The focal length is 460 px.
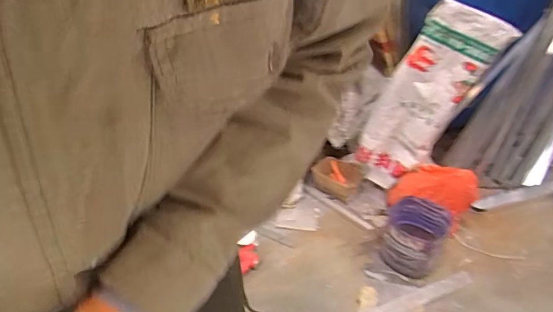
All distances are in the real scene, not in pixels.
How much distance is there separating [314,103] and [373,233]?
4.191 feet

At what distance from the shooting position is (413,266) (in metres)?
1.43

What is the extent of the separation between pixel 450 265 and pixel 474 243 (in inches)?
7.24

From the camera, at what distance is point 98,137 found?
224 millimetres

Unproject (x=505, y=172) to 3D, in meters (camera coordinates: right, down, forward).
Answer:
(0.860, 0.063, 1.650)

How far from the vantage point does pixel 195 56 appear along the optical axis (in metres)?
0.22

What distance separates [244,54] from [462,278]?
141.3 cm

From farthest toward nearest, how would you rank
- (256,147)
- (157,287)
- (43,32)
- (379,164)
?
(379,164) > (256,147) > (157,287) > (43,32)

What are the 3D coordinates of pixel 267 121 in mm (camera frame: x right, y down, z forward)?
(-6, -26, 346)

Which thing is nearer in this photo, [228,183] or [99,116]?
[99,116]

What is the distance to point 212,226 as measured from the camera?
0.32m

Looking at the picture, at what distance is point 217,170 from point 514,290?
1405 mm

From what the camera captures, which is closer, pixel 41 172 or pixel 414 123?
pixel 41 172

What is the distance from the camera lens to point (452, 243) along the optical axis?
147.9 cm

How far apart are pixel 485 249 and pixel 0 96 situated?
5.164 feet

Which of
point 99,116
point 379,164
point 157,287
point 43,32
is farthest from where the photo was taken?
point 379,164

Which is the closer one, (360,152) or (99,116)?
(99,116)

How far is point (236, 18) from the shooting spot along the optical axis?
219 mm

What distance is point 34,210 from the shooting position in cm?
23.2

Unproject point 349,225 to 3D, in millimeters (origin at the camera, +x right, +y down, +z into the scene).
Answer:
(262, 248, 1608)

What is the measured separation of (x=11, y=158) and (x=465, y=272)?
146.6 centimetres

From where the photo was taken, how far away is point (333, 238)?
1576mm

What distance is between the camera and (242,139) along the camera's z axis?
0.34 metres
